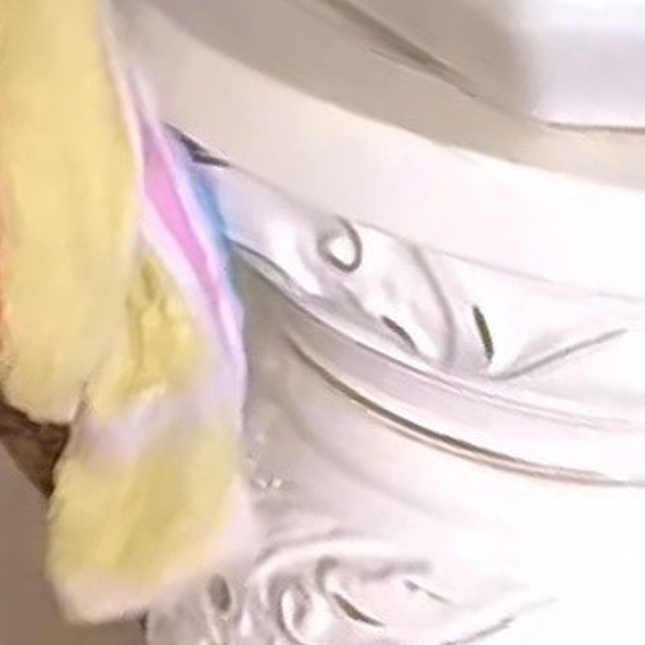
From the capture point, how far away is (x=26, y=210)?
0.284 meters

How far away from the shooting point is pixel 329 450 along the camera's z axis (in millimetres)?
395

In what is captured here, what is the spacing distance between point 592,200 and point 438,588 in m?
0.139

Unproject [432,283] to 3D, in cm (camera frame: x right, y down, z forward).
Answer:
(2.2, -0.8, 29.7)

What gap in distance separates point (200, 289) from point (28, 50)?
69 mm

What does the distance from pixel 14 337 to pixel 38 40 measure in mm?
62

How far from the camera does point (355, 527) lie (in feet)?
1.275

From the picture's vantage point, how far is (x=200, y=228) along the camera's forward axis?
316 mm

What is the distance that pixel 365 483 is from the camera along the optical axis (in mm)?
390

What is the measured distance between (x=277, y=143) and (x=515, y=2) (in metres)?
0.088

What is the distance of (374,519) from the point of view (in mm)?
388

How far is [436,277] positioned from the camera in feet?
0.966

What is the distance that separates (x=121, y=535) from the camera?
1.110 ft

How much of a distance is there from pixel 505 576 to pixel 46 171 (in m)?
0.165

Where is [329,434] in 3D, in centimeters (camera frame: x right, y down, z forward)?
(0.2, 3.0, 39.5)

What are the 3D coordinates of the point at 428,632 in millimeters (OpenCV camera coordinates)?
(27, 79, 379)

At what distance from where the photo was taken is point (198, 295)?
1.040 feet
